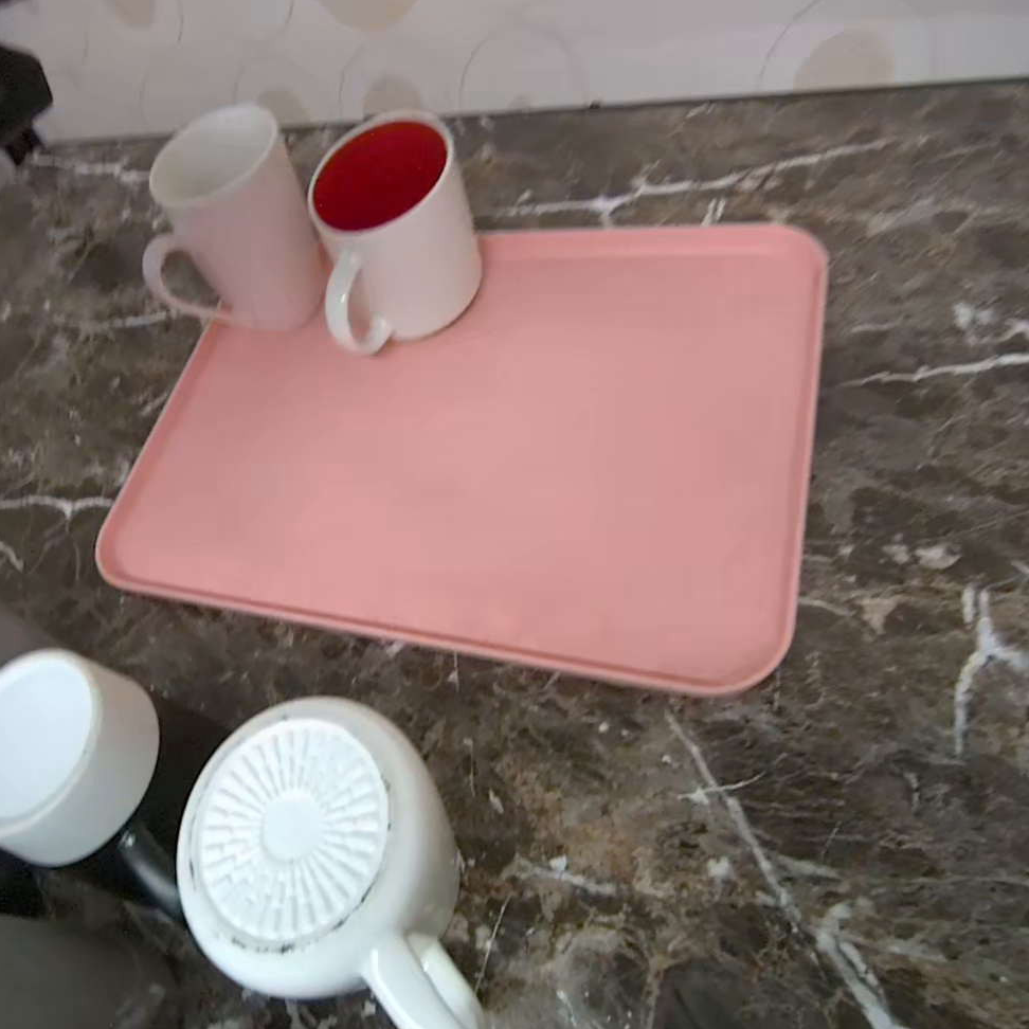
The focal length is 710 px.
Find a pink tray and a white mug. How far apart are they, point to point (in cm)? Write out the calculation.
Pink tray: at (529, 489), depth ≈ 37.3 cm
White mug: at (410, 265), depth ≈ 39.1 cm
Offset in the image plane ≈ 13.4 cm
Depth offset = 39.1 − 37.3 = 1.8 cm
Straight-line distance = √(offset in the image plane² + depth offset²) = √(13.4² + 1.8²) = 13.5 cm
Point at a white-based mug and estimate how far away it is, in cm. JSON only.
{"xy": [318, 865], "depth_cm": 22.9}
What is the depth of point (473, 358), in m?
0.425
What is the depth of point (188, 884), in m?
0.237
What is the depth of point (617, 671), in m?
0.314
